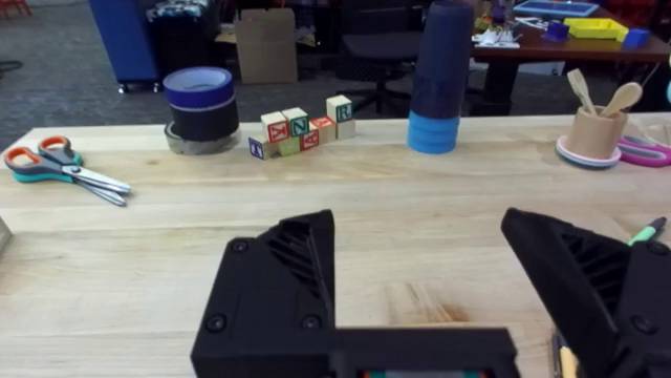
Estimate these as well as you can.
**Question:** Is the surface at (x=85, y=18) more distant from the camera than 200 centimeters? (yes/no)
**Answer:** Yes

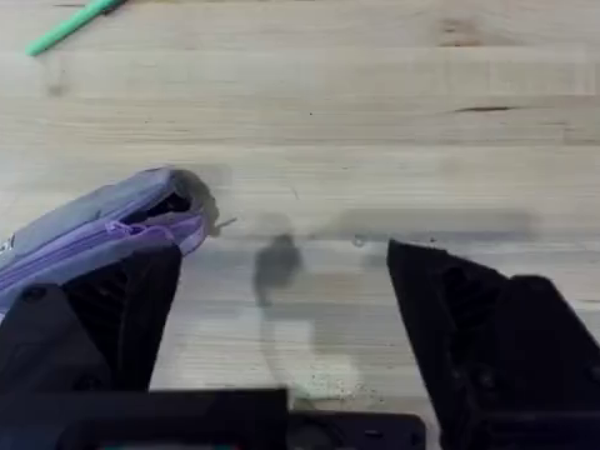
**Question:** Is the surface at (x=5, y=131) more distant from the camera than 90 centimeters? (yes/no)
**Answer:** No

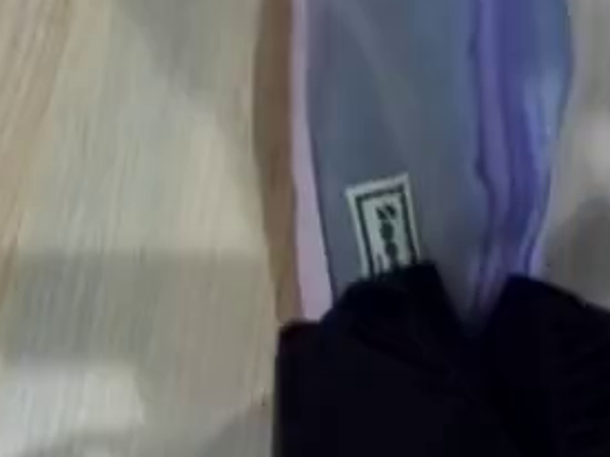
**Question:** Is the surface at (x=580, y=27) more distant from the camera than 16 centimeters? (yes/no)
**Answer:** Yes

